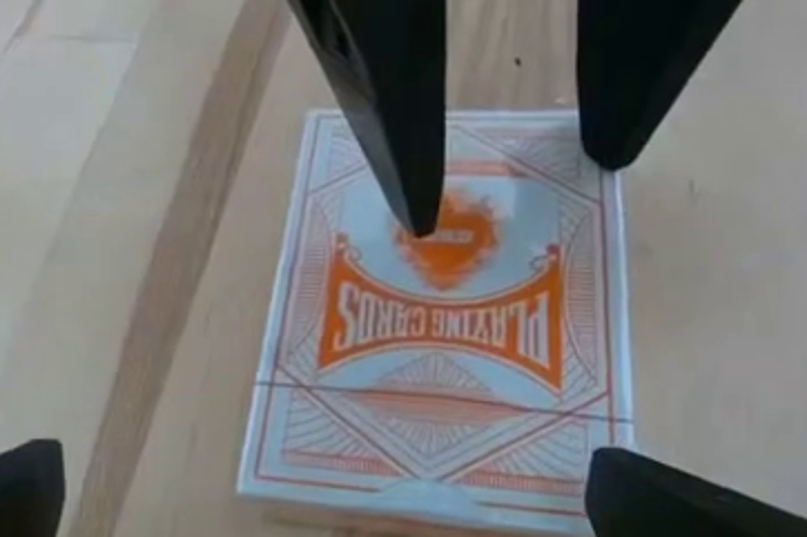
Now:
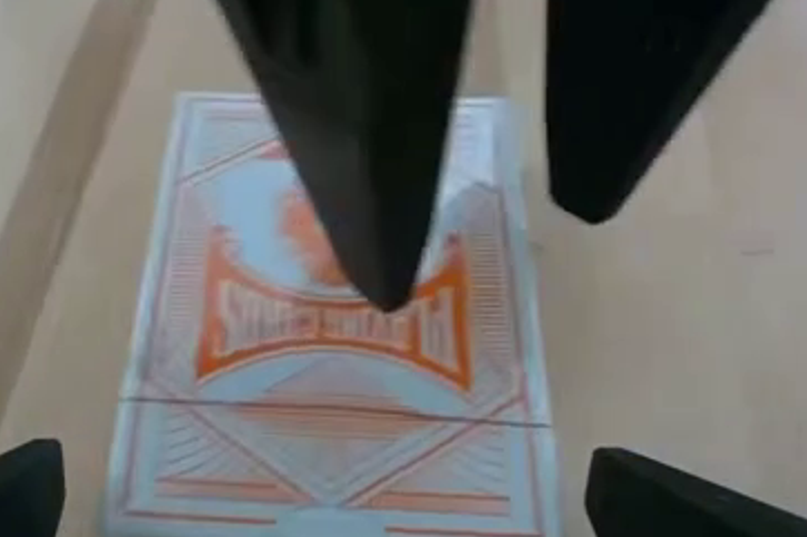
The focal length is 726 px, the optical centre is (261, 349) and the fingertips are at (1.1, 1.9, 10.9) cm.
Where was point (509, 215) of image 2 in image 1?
[608, 224]
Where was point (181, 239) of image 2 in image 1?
[309, 245]
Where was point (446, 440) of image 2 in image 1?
[535, 429]
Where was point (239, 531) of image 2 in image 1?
[349, 497]
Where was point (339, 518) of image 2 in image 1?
[435, 490]
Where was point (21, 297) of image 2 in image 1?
[176, 290]
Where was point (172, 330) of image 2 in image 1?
[300, 326]
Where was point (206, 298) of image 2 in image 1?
[329, 297]
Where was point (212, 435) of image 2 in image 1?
[331, 416]
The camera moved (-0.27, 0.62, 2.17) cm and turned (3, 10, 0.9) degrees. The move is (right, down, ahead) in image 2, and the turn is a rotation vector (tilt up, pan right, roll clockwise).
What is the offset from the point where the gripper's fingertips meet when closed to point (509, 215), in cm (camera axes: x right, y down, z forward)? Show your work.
Same point in image 1: (608, 224)
Lens distortion: small
Corrected for the turn = (608, 224) rotated by (-3, -10, -0.9) degrees = (460, 265)
Parallax in y = 265 - 215 = 50 px
Pixels from centre = 265 - 349 = -84 px
Depth = (focal length * move down - pixels from centre * move ahead) / parallax = (726 * 0.62 - (-84) * 2.17) / 50 = (450.12 - (-182.28)) / 50 = 632.4 / 50 = 12.6 cm
Right of the camera = (x - centre x) * depth / focal length = (509 - 261) * 12.6 / 726 = 4.3 cm
Down from the camera = (y - centre y) * depth / focal length = (215 - 349) * 12.6 / 726 = -2.3 cm
Offset = (right, down, depth) - fingertips = (4.3, -2.3, 12.6) - (1.1, 1.9, 10.9) = (3.2, -4.2, 1.7) cm
If I closed now, would that point be between the fingertips? no
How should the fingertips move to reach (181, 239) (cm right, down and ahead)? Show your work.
Same point in image 1: (309, 245)
Lens distortion: small
Corrected for the turn = (309, 245) rotated by (-3, -10, -0.9) degrees = (181, 284)
Parallax in y = 284 - 239 = 45 px
Pixels from centre = 284 - 349 = -65 px
Depth = (focal length * move down - pixels from centre * move ahead) / parallax = (726 * 0.62 - (-65) * 2.17) / 45 = (450.12 - (-141.05)) / 45 = 591.17 / 45 = 13.1 cm
Right of the camera = (x - centre x) * depth / focal length = (181 - 261) * 13.1 / 726 = -1.4 cm
Down from the camera = (y - centre y) * depth / focal length = (239 - 349) * 13.1 / 726 = -2.0 cm
Offset = (right, down, depth) - fingertips = (-1.4, -2.0, 13.1) - (1.1, 1.9, 10.9) = (-2.5, -3.9, 2.2) cm
If I closed now, would that point be between the fingertips? no
